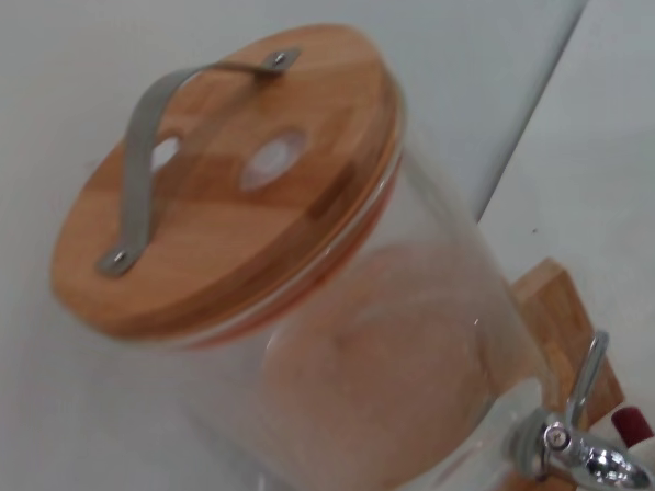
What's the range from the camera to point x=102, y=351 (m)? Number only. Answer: 0.340
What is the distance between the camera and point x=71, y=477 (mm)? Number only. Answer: 337
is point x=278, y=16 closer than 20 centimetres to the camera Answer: no
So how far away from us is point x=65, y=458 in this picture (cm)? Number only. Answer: 33.3
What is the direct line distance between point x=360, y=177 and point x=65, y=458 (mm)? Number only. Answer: 228
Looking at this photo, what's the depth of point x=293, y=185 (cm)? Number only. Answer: 20.7
